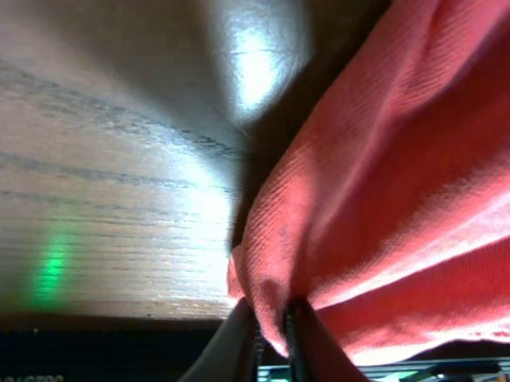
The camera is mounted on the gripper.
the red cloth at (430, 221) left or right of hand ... right
